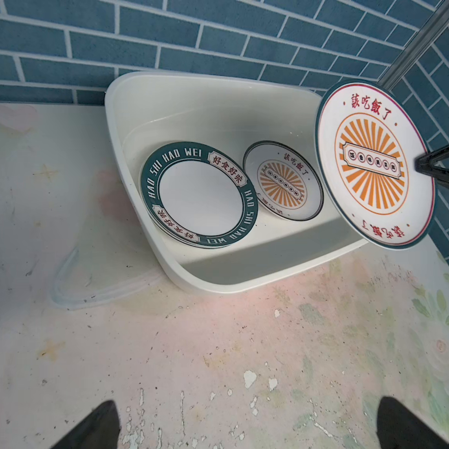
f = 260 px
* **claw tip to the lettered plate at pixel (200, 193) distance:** 13.8 in
